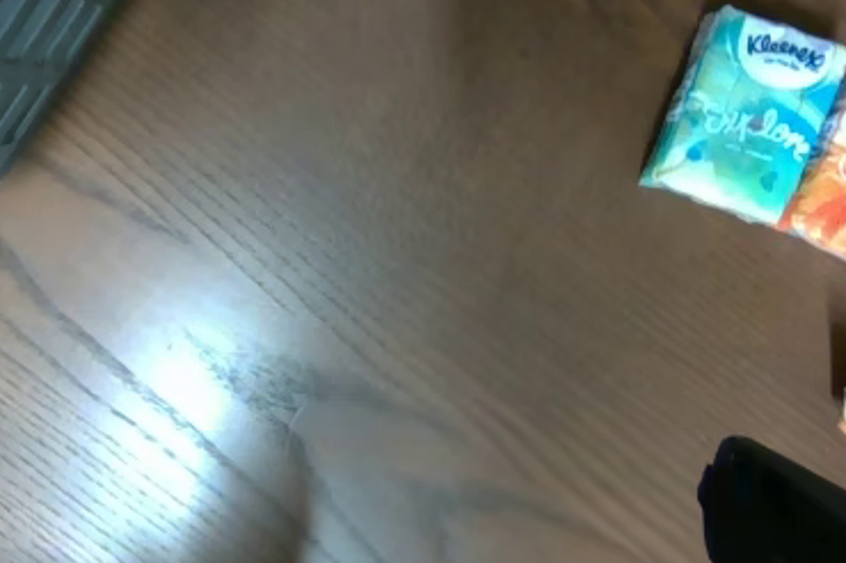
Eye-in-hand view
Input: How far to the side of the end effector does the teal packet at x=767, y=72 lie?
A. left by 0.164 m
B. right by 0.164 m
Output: B. right by 0.164 m
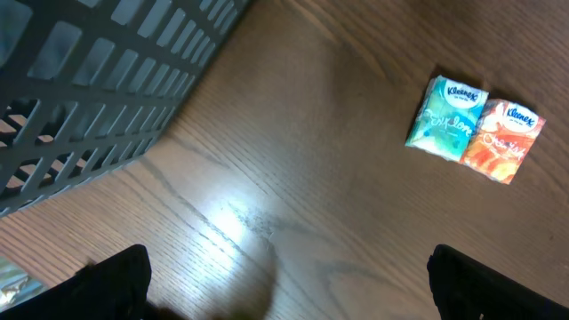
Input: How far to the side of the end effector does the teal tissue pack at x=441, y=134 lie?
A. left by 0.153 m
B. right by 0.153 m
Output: B. right by 0.153 m
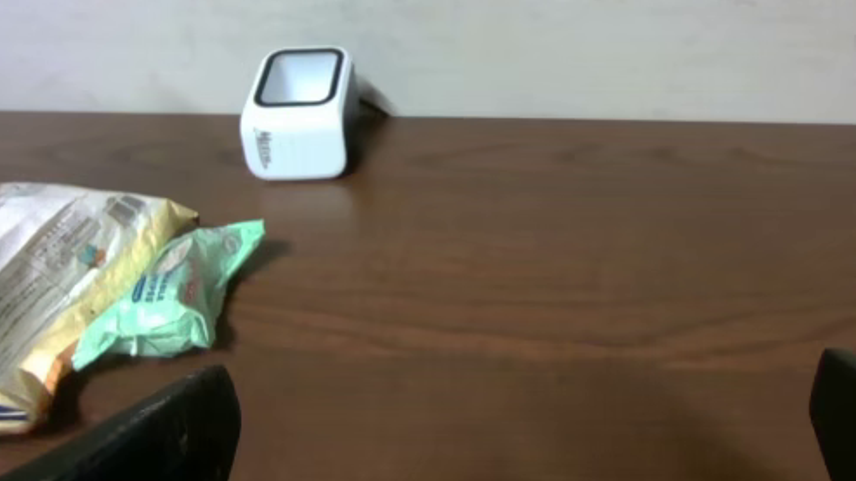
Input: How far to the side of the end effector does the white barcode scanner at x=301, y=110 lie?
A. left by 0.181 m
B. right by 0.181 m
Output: A. left by 0.181 m
